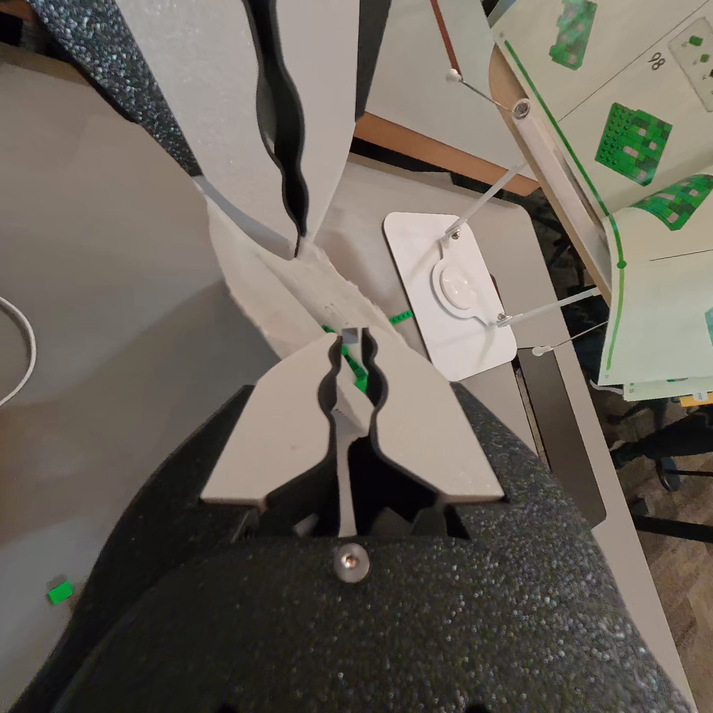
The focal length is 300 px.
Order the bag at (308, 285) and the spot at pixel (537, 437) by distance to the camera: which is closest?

bag at (308, 285)

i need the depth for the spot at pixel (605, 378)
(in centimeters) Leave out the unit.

23.3

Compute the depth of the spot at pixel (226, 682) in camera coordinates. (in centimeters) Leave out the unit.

3.8

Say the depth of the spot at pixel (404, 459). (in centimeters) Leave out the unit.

7.1

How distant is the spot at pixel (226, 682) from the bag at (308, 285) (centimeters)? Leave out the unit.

12.7

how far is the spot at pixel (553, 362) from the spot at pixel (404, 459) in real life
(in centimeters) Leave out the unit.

49.7

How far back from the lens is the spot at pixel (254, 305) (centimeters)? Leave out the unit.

14.1

